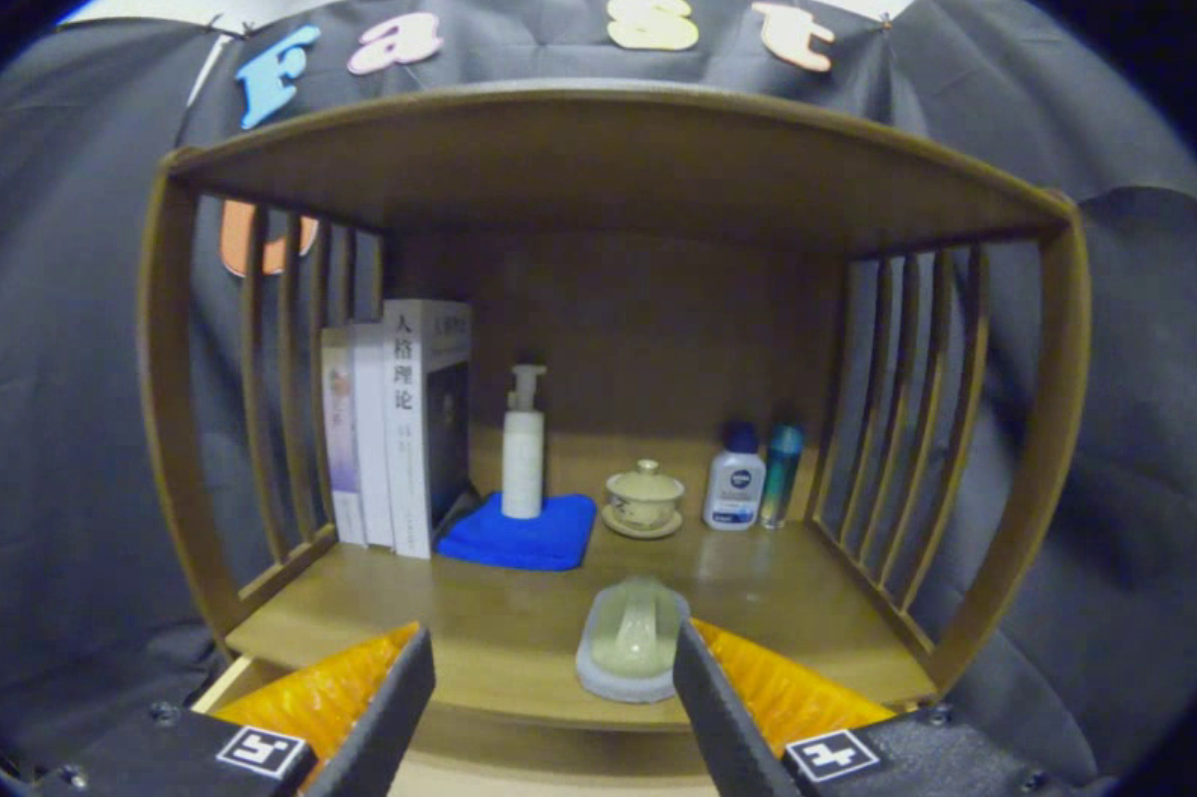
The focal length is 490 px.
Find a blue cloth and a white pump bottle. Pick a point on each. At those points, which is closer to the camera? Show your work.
Blue cloth: at (523, 544), depth: about 44.3 cm
White pump bottle: at (523, 438), depth: about 50.6 cm
Compare the depths: 44.3 < 50.6
Answer: blue cloth
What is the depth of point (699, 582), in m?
0.411
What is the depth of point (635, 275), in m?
0.493
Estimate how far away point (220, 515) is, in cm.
86.8
